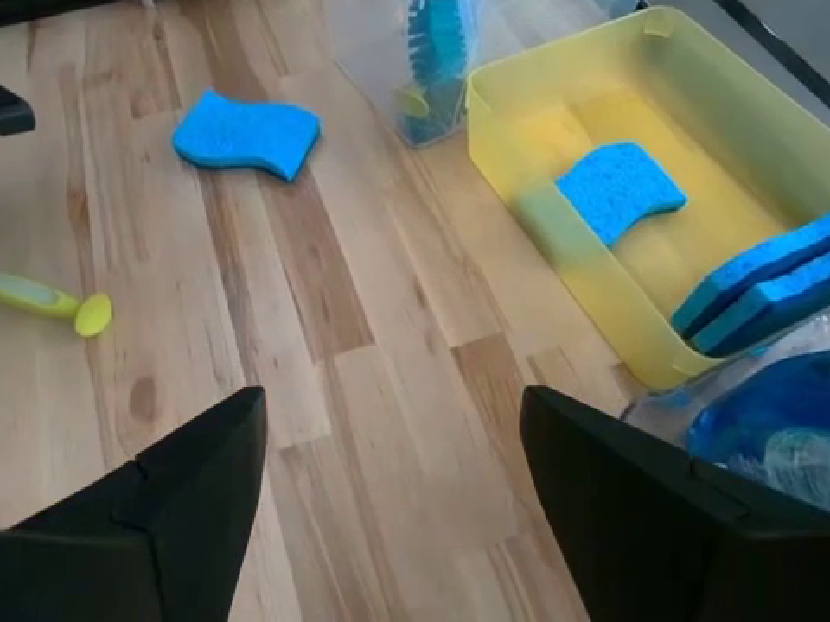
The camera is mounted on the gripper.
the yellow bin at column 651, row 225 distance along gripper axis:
0.307 meters
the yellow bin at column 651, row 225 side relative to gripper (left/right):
right
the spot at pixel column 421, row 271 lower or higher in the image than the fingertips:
higher
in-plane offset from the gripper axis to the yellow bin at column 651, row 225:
right by 0.207 meters and down by 0.029 meters
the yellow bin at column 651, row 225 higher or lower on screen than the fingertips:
higher
